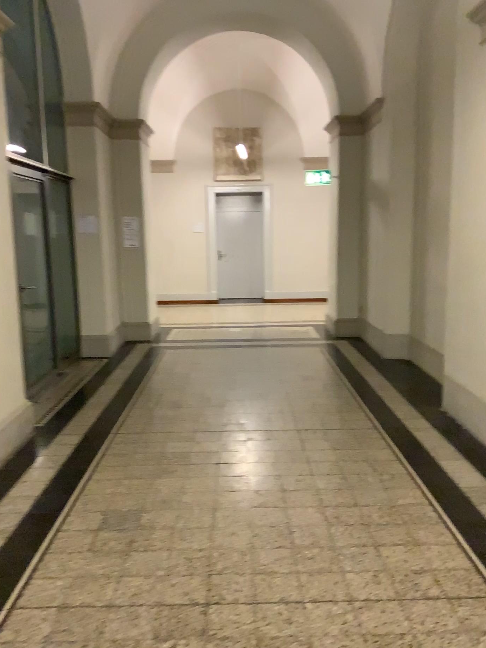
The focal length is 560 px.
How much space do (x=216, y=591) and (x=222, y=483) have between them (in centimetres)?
102

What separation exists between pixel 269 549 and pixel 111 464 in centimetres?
141

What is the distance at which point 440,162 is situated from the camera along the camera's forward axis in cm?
461

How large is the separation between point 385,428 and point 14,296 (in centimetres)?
288

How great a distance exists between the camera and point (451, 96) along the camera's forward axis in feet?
14.4

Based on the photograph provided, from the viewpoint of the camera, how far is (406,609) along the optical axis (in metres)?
2.30

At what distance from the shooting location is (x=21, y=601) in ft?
7.82

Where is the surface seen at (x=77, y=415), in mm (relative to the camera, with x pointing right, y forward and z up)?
(-1403, 4748, -770)

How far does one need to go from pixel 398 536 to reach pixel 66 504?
1.81 meters

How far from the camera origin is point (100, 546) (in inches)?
109

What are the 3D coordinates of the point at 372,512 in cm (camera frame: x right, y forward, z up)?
(70, 307, -103)

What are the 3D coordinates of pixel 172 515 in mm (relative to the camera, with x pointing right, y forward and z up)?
(-386, 3066, -1040)

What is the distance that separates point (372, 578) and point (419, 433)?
5.99 ft

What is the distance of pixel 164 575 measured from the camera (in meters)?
2.54

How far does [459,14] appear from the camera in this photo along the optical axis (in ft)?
14.0

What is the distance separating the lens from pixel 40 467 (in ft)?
12.2

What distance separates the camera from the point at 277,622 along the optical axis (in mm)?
2231

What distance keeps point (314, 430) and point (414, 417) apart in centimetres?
85
